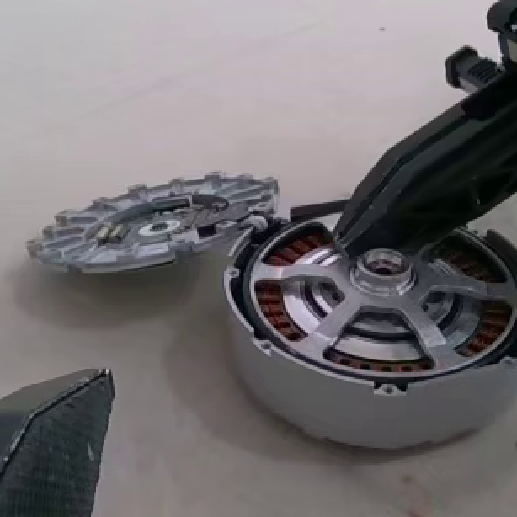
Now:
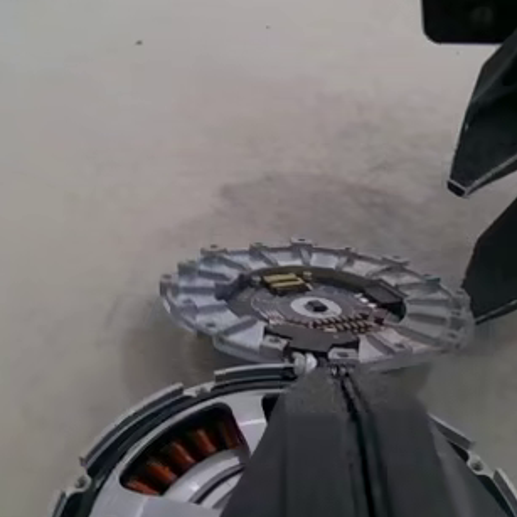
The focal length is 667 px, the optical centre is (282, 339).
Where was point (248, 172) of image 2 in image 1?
hidden
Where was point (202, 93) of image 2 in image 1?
[428, 70]
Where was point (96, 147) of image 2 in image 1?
[338, 99]
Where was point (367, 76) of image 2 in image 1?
out of view
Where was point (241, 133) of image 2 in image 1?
[455, 101]
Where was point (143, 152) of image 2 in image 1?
[374, 106]
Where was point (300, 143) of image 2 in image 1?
hidden
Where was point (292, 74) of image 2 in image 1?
hidden
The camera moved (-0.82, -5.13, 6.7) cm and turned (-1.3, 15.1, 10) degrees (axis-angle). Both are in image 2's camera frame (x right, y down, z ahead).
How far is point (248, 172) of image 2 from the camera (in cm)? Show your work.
In image 1: hidden, so can't triangulate
Depth ≈ 26.9 cm
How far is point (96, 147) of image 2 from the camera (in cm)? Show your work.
In image 1: (338, 99)
Lens distortion: small
With the camera's turn undone = (338, 99) rotated by (1.3, -15.1, -10) degrees = (116, 86)
Parallax in y = 86 - 147 = -61 px
Pixels from centre = 86 - 339 = -253 px
Depth = (focal length * move down - pixels from centre * move ahead) / parallax = (667 * (-5.13) - (-253) * 6.7) / (-61) = (-3421.71 - (-1695.1)) / (-61) = -1726.61 / (-61) = 28.3 cm
